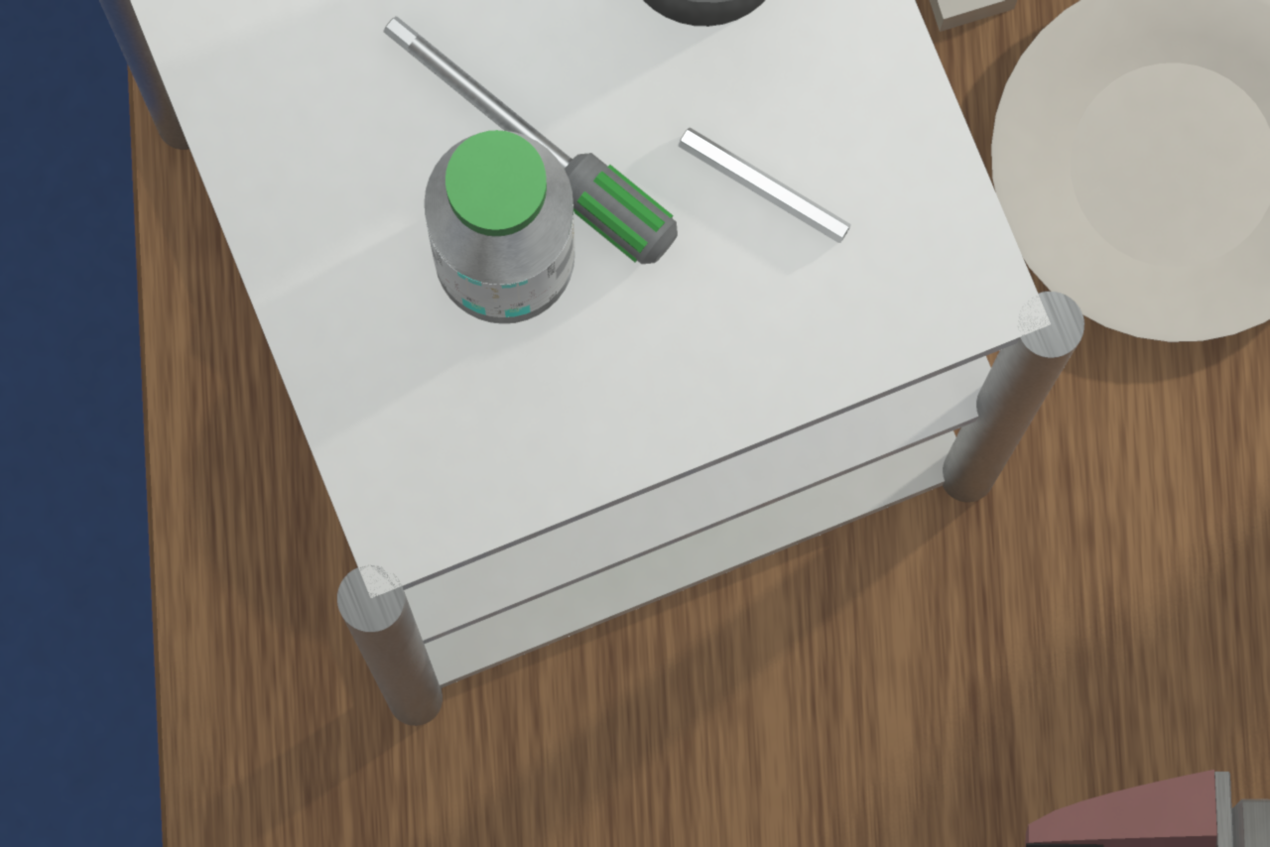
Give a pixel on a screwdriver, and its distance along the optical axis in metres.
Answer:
(584, 172), 1.764 metres

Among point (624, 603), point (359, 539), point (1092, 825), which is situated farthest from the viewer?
point (624, 603)

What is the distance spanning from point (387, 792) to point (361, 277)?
1.436ft

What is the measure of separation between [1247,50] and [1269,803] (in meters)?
0.36

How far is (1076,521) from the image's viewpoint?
2.19 meters

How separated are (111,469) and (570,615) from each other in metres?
0.77

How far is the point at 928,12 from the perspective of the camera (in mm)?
2212

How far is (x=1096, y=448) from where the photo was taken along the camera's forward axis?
2190 mm

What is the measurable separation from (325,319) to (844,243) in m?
0.17

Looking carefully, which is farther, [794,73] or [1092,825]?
[1092,825]

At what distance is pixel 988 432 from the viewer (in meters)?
1.98

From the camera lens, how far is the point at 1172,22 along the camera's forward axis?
7.215ft

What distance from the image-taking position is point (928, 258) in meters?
1.78

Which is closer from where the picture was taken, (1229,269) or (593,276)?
(593,276)

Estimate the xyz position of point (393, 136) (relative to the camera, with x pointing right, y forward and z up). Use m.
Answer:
(-0.078, 1.784, 0.093)

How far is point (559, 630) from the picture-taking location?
2164 millimetres

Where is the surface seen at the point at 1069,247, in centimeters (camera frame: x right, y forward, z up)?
(17.2, 218.8, 7.0)

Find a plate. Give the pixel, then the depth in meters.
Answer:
[1144, 164], 2.200 meters

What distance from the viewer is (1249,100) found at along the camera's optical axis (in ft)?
7.23
